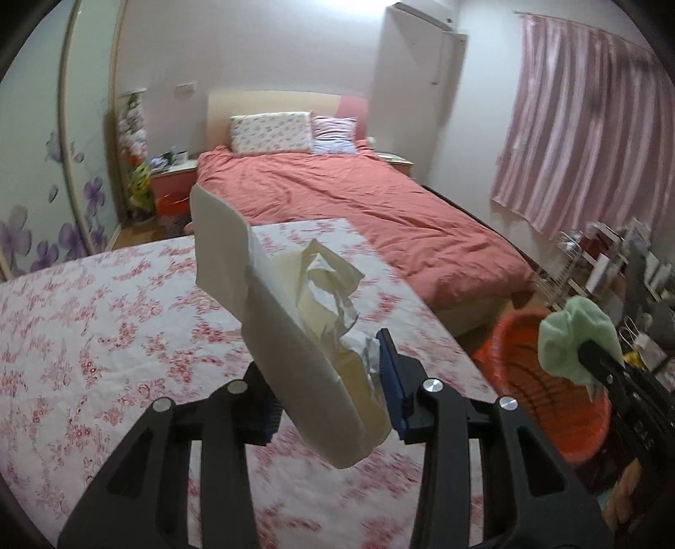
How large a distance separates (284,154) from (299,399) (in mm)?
2022

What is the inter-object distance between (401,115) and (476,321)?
2.285 metres

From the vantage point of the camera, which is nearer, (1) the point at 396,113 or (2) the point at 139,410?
(2) the point at 139,410

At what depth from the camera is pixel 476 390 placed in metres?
0.223

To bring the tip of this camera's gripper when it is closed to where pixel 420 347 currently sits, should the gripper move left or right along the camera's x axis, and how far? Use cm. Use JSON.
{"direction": "right", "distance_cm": 9.2}

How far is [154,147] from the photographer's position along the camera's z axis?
1.555 m

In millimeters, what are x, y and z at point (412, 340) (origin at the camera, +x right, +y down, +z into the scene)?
(85, 72, 272)

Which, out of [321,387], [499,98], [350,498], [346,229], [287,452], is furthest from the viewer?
[499,98]

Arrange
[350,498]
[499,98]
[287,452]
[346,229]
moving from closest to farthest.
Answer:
[350,498] < [287,452] < [346,229] < [499,98]

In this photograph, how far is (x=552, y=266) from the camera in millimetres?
1694

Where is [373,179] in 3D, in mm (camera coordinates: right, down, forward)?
(238, -617, 1578)

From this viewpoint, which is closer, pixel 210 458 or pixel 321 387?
pixel 210 458

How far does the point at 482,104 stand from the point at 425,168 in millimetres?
1116

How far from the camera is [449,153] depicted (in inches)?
101.90

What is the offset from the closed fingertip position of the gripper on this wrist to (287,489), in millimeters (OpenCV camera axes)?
(-36, 121, 8)

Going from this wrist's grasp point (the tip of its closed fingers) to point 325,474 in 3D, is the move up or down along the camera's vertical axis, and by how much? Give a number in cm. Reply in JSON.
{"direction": "down", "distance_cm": 11.5}

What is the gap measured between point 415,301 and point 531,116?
2505 mm

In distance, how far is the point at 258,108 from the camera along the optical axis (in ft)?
5.619

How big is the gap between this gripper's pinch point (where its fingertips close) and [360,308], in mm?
174

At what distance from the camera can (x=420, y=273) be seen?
31.58 inches

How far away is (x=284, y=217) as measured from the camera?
979mm

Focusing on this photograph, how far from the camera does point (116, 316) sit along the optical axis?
22.5 cm

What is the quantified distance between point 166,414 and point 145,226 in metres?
2.240

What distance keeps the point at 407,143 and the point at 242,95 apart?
1.818m

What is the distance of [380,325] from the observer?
285mm

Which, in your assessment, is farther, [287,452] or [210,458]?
[287,452]

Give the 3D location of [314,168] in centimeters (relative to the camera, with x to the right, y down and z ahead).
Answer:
(-14.2, -72.0, 163.3)
